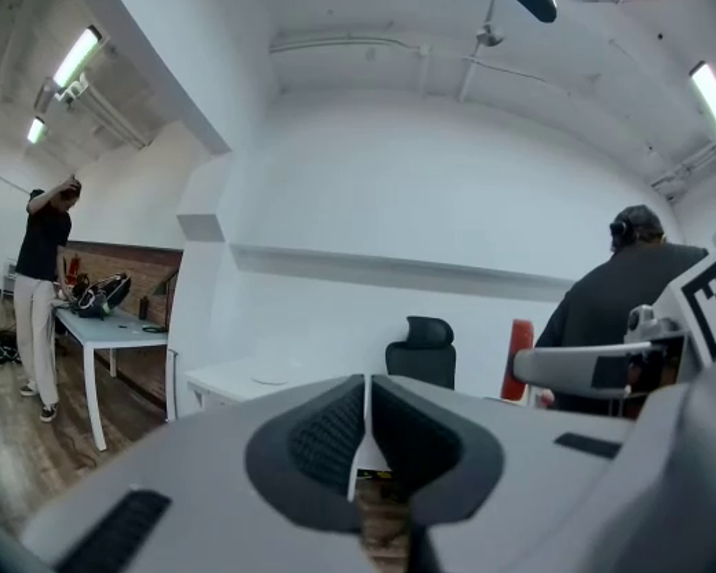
- Looking at this photo, what's the depth of pixel (248,189)?
- I'd estimate 134 cm.
- Check whether the distance from the camera to pixel (554,287) is below 80 cm. True or false?
- False
- How far does pixel (353,354) lie from the point of view of this shot?
- About 127 cm from the camera.
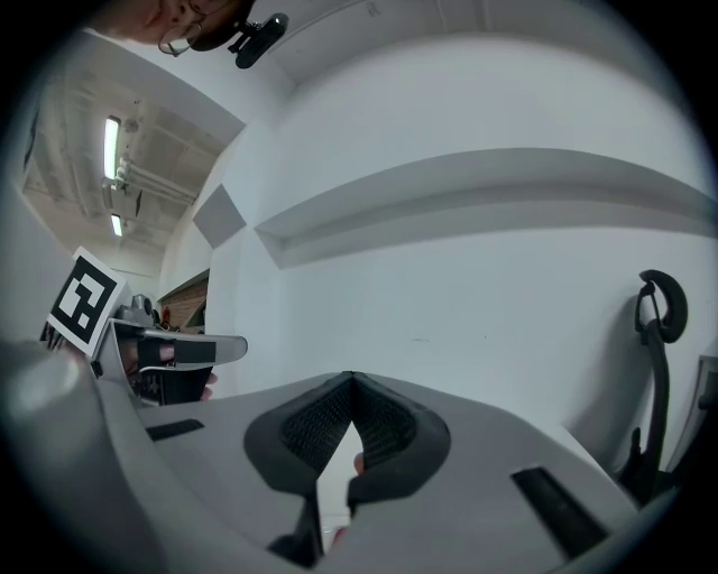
- Looking at this photo, what's the depth of pixel (447,335)?
- I'd estimate 41 cm.
- Check whether the distance from the camera to pixel (284,218) is below 100 cm. True or false?
- True
- How far does pixel (434,246) lie from the point of view of this shot?
- About 46 cm from the camera.
